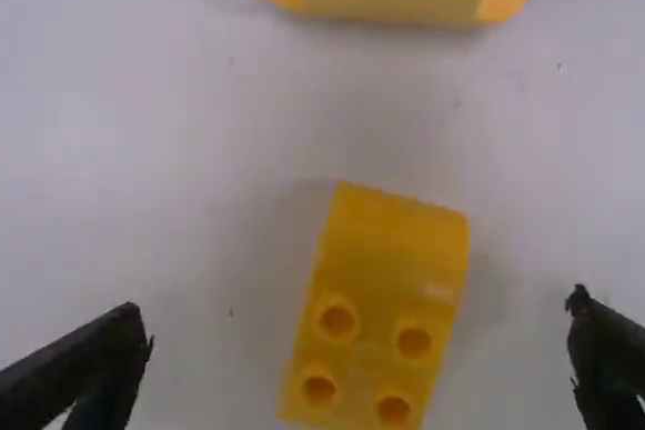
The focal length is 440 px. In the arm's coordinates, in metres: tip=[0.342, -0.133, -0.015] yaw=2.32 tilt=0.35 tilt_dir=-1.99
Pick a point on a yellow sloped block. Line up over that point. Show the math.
Yellow sloped block: pixel (380, 308)
Where the gripper would land: (358, 324)
Offset right in the image ≈ 0.005 m
Offset up in the image ≈ 0.009 m
Image right, in the arm's axes = (cos(yaw), sin(yaw)) = (cos(2.32), sin(2.32)) = (-0.681, 0.732)
Image up, in the arm's axes = (-sin(yaw), cos(yaw)) = (-0.732, -0.681)
Move = offset right × image right + offset up × image up = 0.005 × (-0.681, 0.732) + 0.009 × (-0.732, -0.681) = (-0.010, -0.002) m
Target = tip + move = (0.342, -0.133) + (-0.010, -0.002) = (0.332, -0.135) m
Length of the move = √((-0.010)² + (-0.002)²) = 0.010 m
Lined up to begin with (within 0.02 m)? 0.010 < 0.02, so yes
